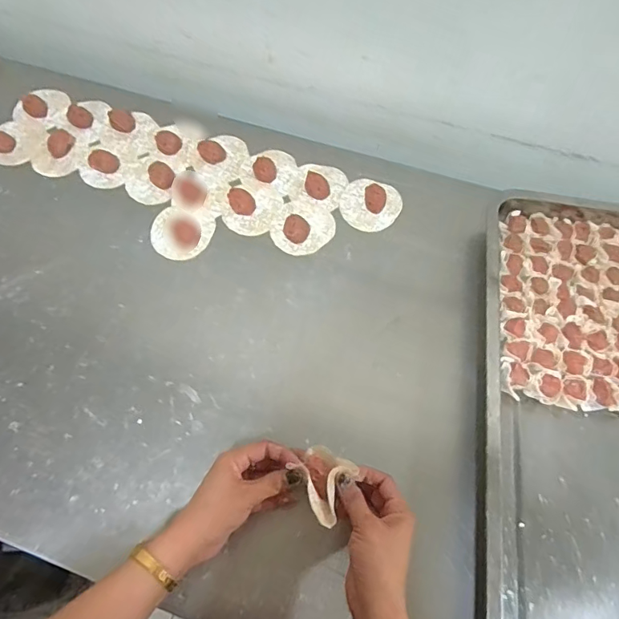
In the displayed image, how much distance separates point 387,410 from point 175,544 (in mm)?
258

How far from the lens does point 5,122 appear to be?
686mm

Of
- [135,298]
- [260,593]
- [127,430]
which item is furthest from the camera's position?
[135,298]

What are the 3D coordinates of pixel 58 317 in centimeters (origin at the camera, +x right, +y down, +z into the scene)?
(-31.0, 0.9, 57.7)

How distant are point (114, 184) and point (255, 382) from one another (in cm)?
35.2

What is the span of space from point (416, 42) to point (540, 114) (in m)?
0.188

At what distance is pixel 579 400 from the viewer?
19.71 inches

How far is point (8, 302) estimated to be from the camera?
1.903ft

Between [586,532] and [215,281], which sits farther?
[215,281]

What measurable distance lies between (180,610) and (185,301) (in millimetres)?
330

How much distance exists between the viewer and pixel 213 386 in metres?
0.534

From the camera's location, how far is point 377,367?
1.790 ft

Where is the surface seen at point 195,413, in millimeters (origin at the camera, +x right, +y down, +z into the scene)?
(-127, 115, 517)

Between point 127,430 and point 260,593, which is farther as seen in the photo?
point 127,430

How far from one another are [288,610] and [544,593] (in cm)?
24.3

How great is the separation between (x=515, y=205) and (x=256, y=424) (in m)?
0.424

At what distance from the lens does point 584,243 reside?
22.62 inches

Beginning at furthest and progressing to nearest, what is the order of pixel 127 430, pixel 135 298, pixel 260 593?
pixel 135 298 > pixel 127 430 > pixel 260 593

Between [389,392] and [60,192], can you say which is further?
[60,192]

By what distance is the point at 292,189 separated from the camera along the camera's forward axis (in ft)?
2.118

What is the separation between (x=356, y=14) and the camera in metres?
0.622

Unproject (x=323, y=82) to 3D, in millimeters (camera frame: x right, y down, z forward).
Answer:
(20, -331, 677)

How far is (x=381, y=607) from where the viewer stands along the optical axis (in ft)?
1.147
